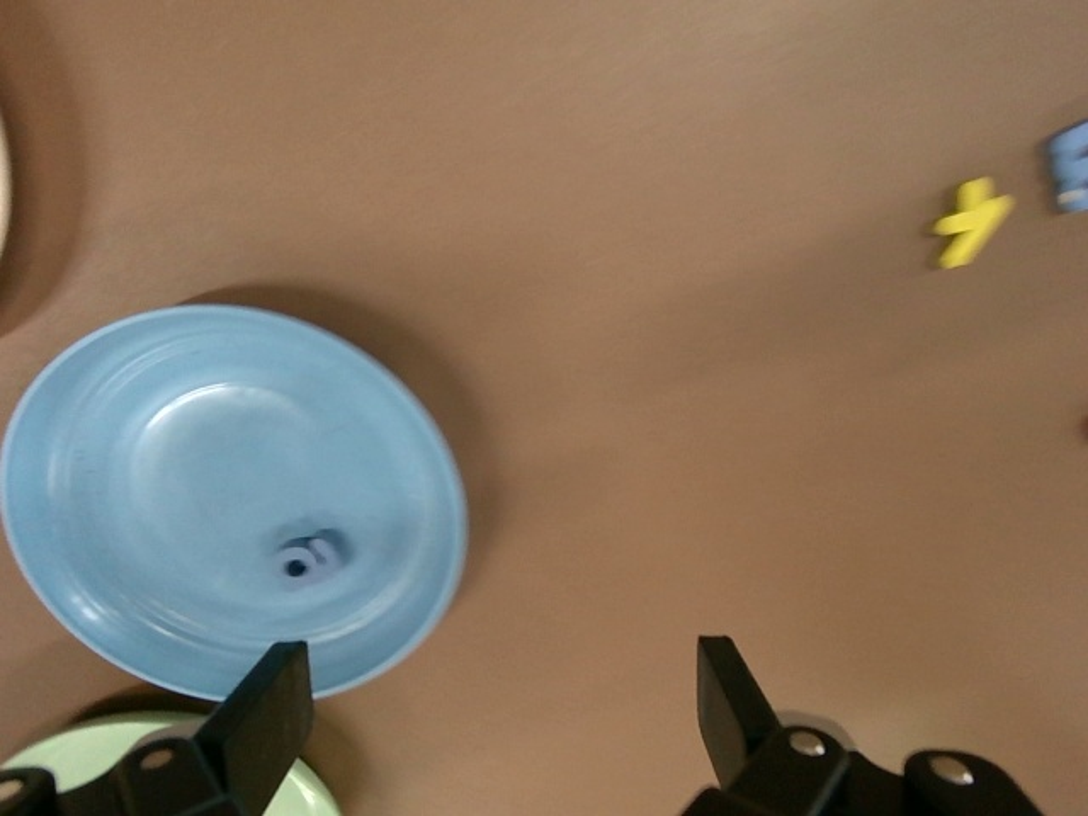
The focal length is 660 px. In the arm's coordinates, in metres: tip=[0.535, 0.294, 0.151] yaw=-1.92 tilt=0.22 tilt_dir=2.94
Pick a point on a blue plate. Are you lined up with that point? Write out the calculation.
Blue plate: at (228, 485)
Spot straight below the gripper: (509, 430)
Offset right in the image ≈ -0.132 m
Offset up in the image ≈ -0.020 m
Image right, in the arm's axes = (cos(yaw), sin(yaw)) = (cos(-1.92), sin(-1.92)) = (-0.342, -0.940)
Image up, in the arm's axes = (-sin(yaw), cos(yaw)) = (0.940, -0.342)
Move = offset right × image right + offset up × image up = -0.132 × (-0.342, -0.940) + (-0.020) × (0.940, -0.342) = (0.026, 0.131) m
Target = tip + move = (0.535, 0.294) + (0.026, 0.131) = (0.561, 0.425) m
Length of the move = √(0.026² + 0.131²) = 0.134 m
Lined up (within 0.02 m)? 0.134 ≥ 0.02, so no
